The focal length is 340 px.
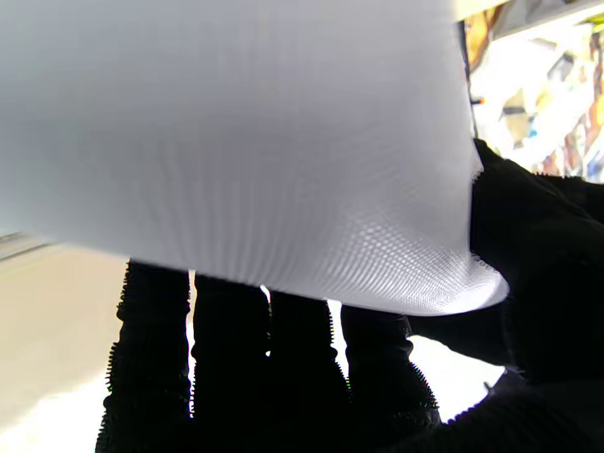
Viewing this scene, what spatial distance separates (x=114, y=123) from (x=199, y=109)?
13 mm

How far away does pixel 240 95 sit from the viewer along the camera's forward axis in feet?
0.18

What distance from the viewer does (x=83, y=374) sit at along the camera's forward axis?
0.44m

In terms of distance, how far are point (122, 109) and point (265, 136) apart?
2.1 centimetres

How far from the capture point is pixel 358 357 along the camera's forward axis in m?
0.10

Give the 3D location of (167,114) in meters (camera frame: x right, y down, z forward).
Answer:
(-0.020, -0.017, 0.054)

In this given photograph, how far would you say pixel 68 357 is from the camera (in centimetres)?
42.9

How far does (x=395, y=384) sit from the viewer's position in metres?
0.09

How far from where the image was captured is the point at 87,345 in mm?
440

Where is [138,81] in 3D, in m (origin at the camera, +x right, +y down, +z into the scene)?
(-0.024, -0.022, 0.053)

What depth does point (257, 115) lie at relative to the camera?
0.06m

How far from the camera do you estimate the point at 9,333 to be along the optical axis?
0.40 metres

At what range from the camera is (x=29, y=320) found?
1.338 feet

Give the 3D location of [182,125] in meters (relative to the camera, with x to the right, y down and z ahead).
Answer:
(-0.018, -0.016, 0.055)
